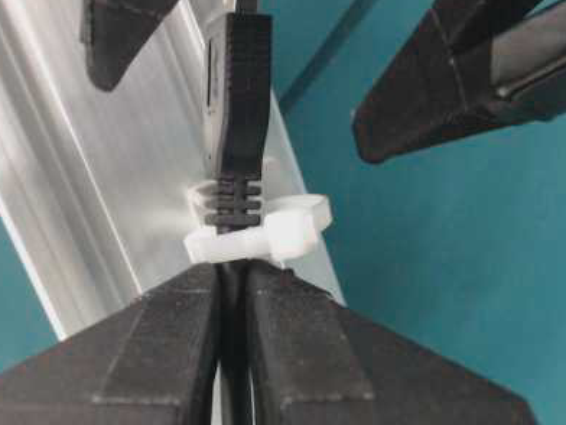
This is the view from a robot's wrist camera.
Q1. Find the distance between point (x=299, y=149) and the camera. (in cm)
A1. 22.7

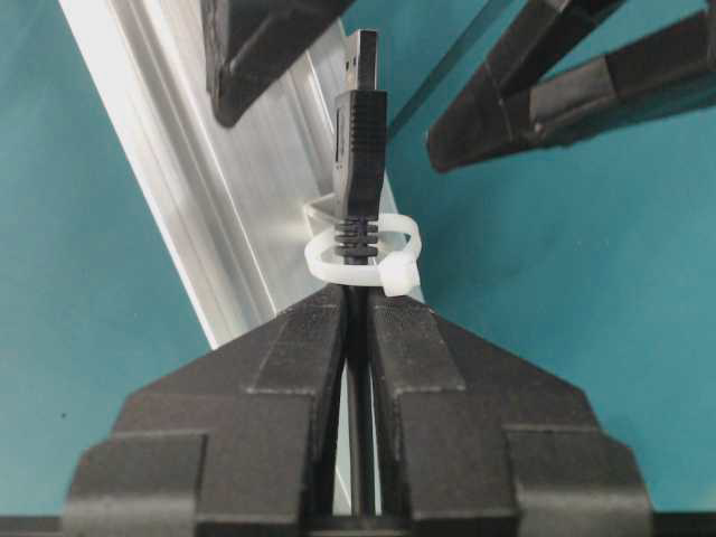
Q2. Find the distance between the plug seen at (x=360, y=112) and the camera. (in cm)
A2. 14.0

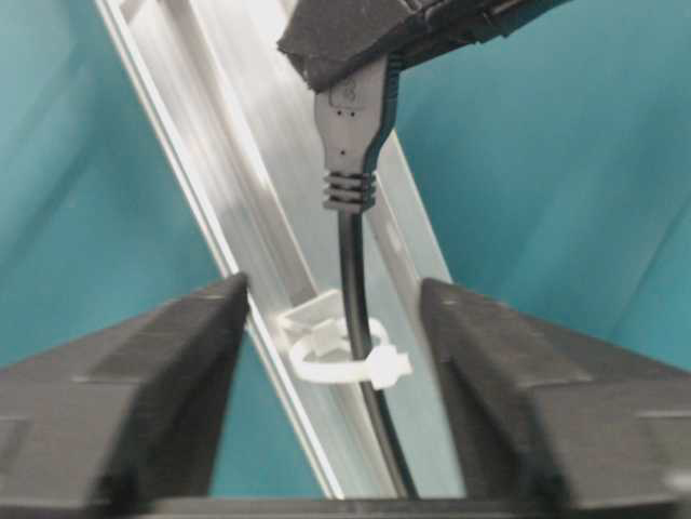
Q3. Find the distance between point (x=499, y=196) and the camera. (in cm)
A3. 24.8

